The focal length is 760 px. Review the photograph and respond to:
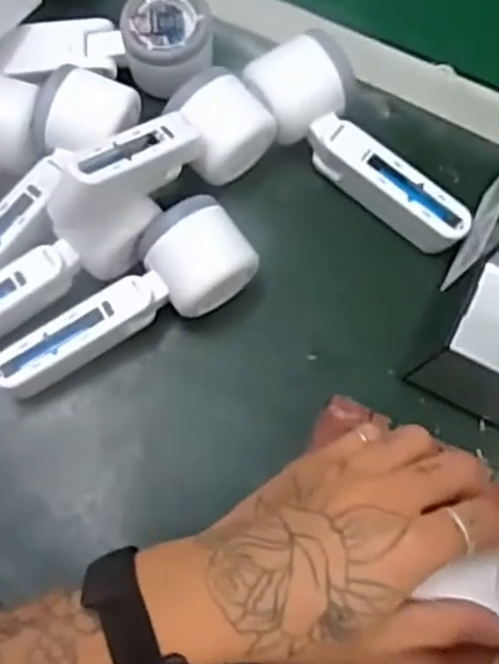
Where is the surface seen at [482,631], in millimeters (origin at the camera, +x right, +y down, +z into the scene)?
(103, 136, 373)

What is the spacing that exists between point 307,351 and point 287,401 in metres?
0.03

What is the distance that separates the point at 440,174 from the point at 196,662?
0.34 m

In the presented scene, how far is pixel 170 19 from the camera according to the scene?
18.65 inches

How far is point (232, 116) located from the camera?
0.46 m

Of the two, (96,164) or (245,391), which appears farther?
(245,391)

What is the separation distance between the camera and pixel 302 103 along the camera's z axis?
470 millimetres

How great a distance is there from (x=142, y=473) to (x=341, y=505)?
0.464ft

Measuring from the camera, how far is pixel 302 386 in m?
0.47

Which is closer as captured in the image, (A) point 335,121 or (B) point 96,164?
(B) point 96,164

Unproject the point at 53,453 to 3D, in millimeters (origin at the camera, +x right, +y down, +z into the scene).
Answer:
(-117, 72, 444)

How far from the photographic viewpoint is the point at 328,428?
1.391ft

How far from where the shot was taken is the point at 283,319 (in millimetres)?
479

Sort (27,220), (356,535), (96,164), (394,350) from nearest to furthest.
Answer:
(356,535)
(96,164)
(27,220)
(394,350)

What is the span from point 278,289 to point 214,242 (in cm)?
6.3

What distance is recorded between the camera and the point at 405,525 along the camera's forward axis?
342 millimetres

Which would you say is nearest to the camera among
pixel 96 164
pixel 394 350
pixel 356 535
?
pixel 356 535

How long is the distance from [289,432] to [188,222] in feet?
0.45

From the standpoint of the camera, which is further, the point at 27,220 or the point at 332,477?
the point at 27,220

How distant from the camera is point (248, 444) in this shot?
457 mm

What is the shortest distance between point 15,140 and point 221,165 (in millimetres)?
128

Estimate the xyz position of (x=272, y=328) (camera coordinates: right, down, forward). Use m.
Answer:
(0.012, -0.003, 0.477)

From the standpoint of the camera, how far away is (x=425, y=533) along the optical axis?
1.124 ft
